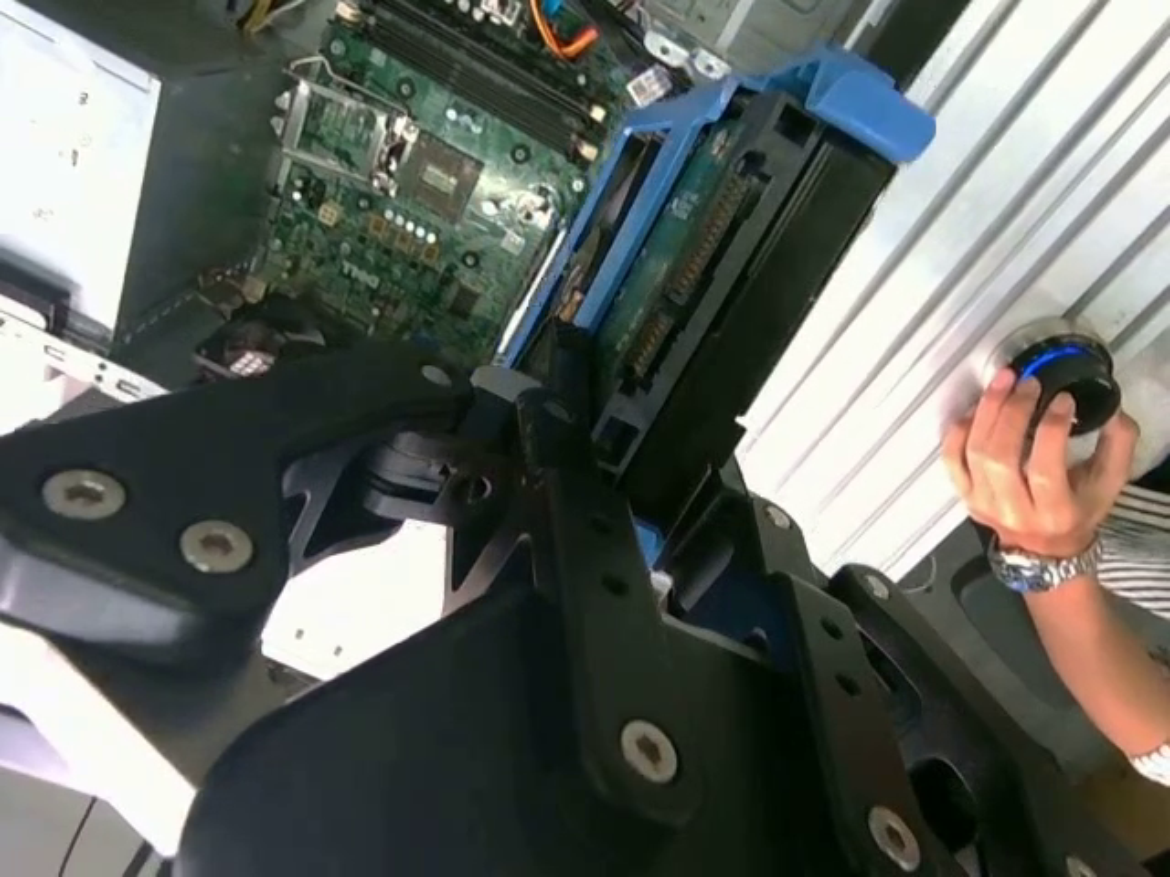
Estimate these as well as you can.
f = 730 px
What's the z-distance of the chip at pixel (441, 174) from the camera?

440 mm

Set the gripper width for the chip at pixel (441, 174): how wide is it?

41 mm

